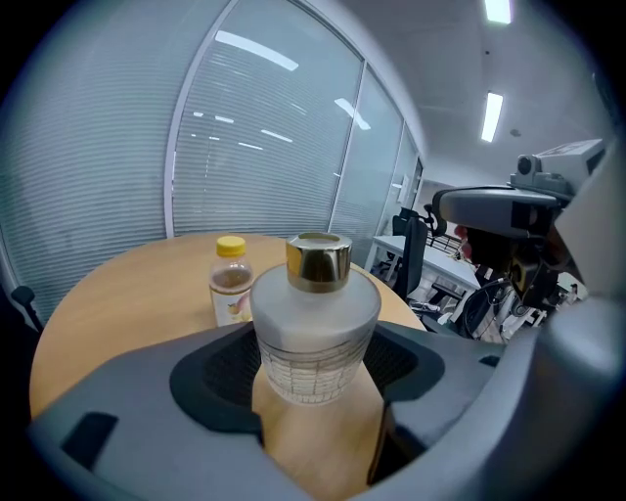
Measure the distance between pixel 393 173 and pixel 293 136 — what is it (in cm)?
159.5

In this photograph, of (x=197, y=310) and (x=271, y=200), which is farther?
(x=271, y=200)

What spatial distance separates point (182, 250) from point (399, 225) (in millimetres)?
2441

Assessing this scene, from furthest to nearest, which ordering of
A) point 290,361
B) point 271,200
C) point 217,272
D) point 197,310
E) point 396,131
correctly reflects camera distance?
point 396,131 → point 271,200 → point 197,310 → point 217,272 → point 290,361

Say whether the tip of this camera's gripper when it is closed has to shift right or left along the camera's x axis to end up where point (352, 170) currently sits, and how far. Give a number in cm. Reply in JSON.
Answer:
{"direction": "right", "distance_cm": 33.2}

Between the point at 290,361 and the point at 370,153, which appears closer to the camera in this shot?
the point at 290,361

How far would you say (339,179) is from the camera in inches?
43.62

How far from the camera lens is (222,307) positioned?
0.647 ft

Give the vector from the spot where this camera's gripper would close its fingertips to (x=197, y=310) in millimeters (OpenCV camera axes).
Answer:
(-248, 72, 136)

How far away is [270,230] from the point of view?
90.1cm

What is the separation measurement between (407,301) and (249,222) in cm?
116.6

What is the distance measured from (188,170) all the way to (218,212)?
9.66 inches

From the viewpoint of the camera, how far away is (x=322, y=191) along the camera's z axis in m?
1.05

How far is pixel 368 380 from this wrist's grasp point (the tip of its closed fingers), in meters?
0.20

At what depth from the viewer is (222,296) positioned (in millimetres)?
190

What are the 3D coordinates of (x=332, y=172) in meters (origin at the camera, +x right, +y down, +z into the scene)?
(0.140, -0.588, 1.038)

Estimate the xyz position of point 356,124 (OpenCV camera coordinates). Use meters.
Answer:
(0.354, -1.035, 0.976)

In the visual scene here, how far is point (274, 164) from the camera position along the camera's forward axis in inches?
29.26

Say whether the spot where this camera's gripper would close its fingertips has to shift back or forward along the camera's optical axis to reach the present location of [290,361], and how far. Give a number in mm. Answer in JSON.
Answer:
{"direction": "back", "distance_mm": 53}

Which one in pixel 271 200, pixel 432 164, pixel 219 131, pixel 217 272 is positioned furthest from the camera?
pixel 432 164

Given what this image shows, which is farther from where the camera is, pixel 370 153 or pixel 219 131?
pixel 370 153

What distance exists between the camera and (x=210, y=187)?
1.915 feet

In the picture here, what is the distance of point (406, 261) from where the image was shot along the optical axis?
0.62 m

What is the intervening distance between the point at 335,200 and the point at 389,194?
1195 millimetres

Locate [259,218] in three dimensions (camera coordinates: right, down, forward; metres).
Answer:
(-0.313, -0.184, 0.822)

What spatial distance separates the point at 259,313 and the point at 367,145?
1589 mm

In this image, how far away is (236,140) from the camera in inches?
22.12
